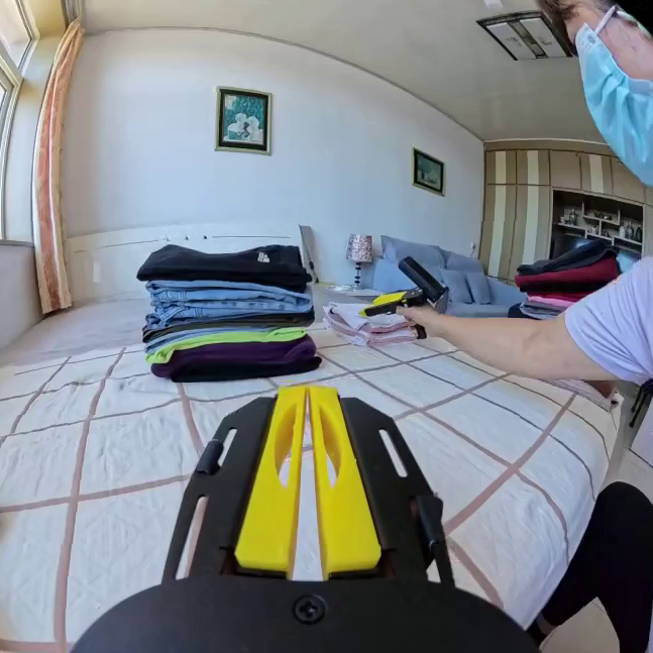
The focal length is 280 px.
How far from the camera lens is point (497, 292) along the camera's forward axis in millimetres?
3700

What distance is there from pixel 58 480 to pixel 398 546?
0.48m

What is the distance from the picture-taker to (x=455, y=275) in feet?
11.23

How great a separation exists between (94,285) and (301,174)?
210.3cm

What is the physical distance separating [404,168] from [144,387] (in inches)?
142.20

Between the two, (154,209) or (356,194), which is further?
(356,194)

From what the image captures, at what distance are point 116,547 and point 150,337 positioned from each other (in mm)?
489

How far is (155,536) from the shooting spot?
0.21 metres

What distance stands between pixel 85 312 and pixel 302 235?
77.51 inches

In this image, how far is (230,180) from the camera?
7.579 feet

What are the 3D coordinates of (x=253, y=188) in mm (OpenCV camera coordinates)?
(-621, -1288, 2427)

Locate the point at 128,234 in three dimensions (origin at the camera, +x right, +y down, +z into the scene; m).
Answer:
(-1.582, -0.850, 1.960)

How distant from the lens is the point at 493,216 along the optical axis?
4003 mm

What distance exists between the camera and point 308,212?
8.933 ft

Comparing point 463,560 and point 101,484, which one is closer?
point 463,560

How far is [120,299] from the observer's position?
1.93 meters

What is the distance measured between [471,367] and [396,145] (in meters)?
3.23

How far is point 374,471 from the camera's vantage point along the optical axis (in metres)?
0.08

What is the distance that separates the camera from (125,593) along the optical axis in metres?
0.13

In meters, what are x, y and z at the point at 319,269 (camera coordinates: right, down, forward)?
(-0.066, -0.578, 2.892)

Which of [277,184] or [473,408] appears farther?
[277,184]

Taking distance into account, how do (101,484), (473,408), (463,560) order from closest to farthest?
1. (463,560)
2. (101,484)
3. (473,408)

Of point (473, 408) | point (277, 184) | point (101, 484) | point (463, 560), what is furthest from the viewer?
point (277, 184)
